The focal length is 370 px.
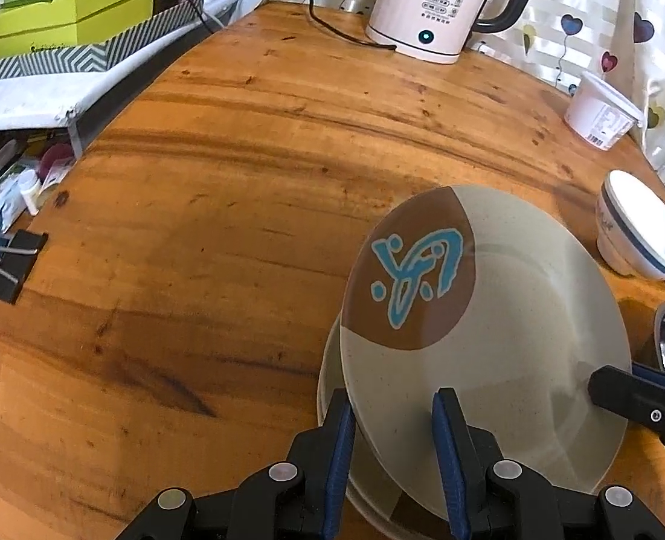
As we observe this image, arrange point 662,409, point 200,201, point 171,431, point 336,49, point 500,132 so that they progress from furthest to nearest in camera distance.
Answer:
point 336,49, point 500,132, point 200,201, point 171,431, point 662,409

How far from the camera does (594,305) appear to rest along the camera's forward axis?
0.154 meters

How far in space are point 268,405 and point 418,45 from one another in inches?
18.75

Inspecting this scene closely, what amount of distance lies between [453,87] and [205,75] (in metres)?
0.288

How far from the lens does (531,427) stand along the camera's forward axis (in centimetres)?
12.8

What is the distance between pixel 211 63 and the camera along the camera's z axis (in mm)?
337

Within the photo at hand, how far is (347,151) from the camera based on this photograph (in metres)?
0.275

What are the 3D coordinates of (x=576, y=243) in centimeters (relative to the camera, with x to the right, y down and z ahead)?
(12.4, -1.6, 16.1)

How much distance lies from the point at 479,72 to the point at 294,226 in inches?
17.53

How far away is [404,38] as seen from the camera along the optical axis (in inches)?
16.82

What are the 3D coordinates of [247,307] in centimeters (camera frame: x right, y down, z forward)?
(-4.3, 1.8, 18.5)

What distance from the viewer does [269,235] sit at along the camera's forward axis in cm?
21.5

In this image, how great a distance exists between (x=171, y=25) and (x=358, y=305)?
497 mm

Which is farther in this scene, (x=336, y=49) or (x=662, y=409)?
(x=336, y=49)

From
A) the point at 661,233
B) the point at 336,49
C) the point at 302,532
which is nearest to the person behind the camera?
the point at 302,532

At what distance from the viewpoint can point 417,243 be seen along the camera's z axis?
0.470 ft

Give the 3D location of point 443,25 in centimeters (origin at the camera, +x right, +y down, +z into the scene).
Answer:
(13.2, -33.3, 40.3)

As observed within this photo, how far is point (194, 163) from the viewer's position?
24.1 centimetres

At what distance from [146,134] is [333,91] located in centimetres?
17.6

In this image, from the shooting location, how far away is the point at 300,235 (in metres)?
0.218

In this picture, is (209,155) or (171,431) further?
(209,155)

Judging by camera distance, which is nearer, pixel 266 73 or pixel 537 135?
pixel 266 73

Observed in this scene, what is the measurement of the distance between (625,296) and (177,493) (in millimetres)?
340
